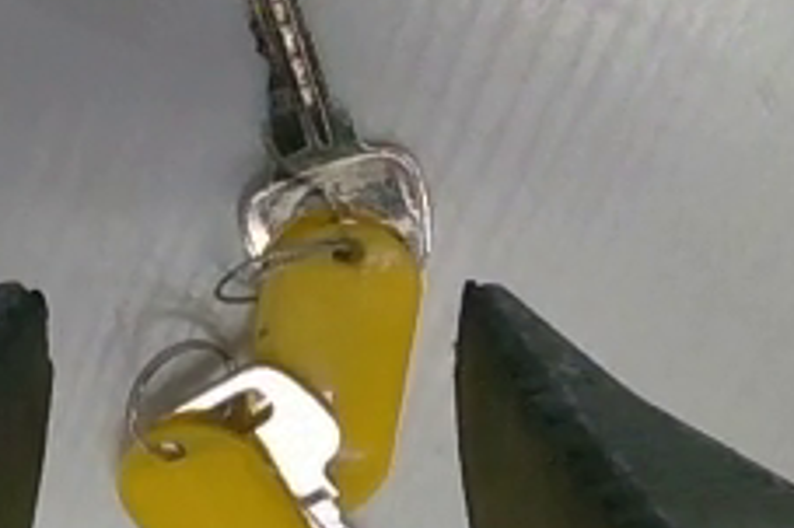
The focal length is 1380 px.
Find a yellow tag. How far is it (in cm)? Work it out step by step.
Position in the image: (337, 309)
Edge pixels: (249, 346), (407, 372)
Span in pixels = √((407 − 249)² + (372 − 346)²) = 160 px
Real span ≈ 2.2 cm
Distance from the camera = focal length × real span ÷ span in pixels = 1380 × 2.2 ÷ 160 = 19.0 cm
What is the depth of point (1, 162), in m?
0.18
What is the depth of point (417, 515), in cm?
20.5
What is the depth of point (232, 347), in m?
0.19
